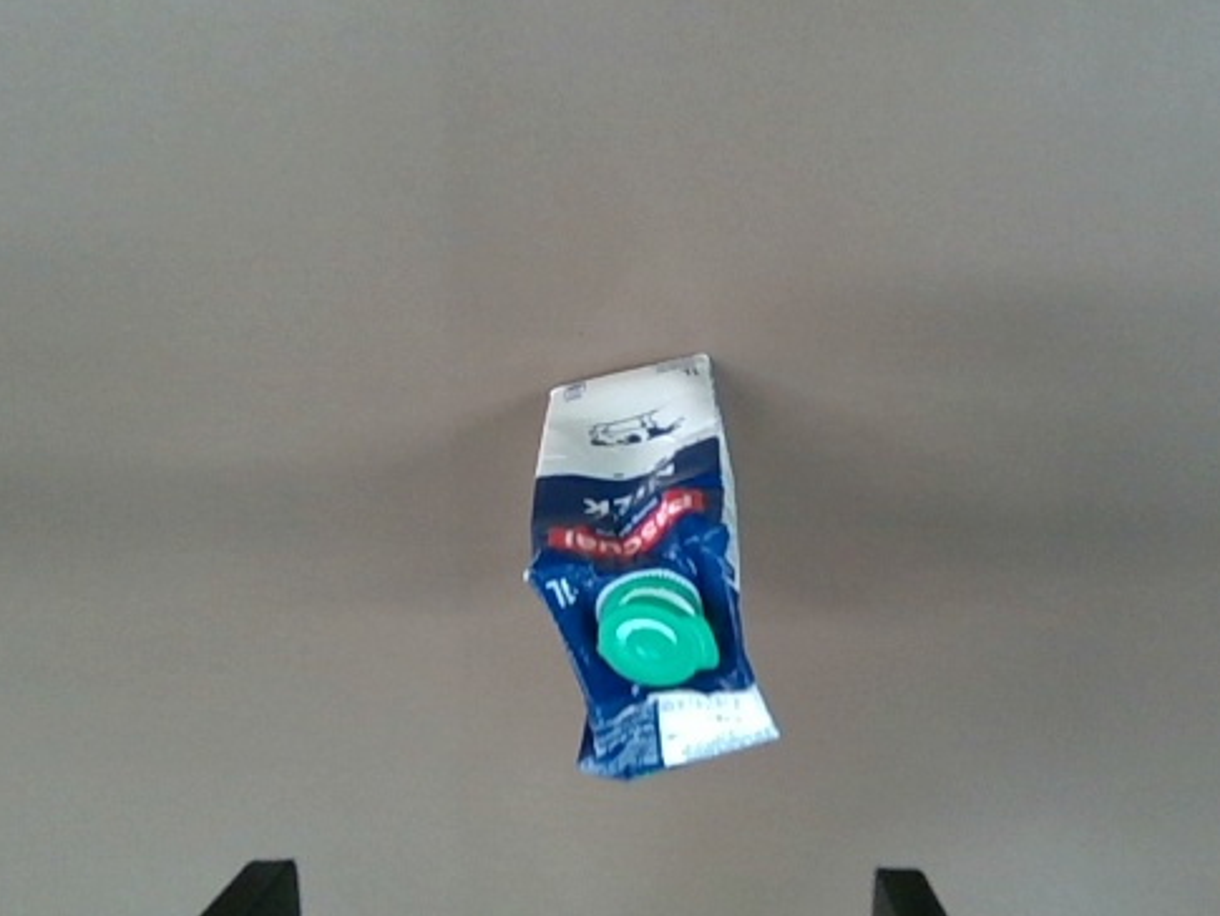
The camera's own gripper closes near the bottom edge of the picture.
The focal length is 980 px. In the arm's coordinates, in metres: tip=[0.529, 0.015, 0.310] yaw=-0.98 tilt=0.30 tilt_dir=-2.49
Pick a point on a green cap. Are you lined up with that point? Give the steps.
Green cap: at (657, 640)
Where the gripper would land: (609, 545)
Gap right in the picture ≈ 0.014 m
Gap up in the picture ≈ -0.018 m
Picture right, in the arm's axes = (cos(yaw), sin(yaw)) = (cos(-0.98), sin(-0.98)) = (0.557, -0.830)
Picture up, in the arm's axes = (-sin(yaw), cos(yaw)) = (0.830, 0.557)
Move = gap right × picture right + gap up × picture up = 0.014 × (0.557, -0.830) + (-0.018) × (0.830, 0.557) = (-0.007, -0.022) m
Goal = tip + move = (0.529, 0.015) + (-0.007, -0.022) = (0.522, -0.007) m
Length of the move = √((-0.007)² + (-0.022)²) = 0.023 m
Lined up (within 0.02 m)? 0.023 ≥ 0.02, so no
